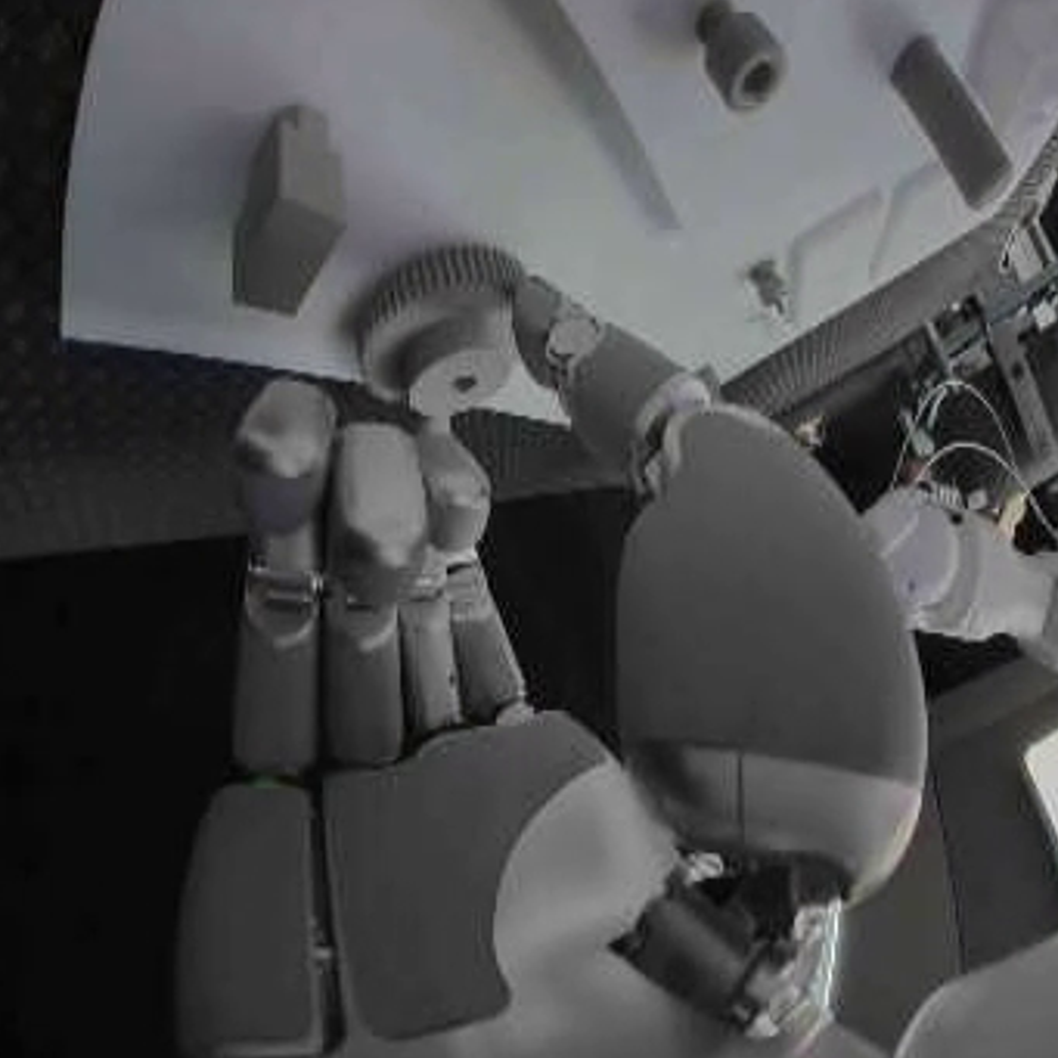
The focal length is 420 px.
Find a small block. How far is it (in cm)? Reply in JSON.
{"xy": [286, 203], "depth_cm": 4.9}
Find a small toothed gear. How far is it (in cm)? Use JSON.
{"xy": [435, 321], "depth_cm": 11.1}
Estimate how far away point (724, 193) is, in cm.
10.7
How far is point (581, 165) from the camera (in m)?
0.098
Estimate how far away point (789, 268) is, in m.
0.183
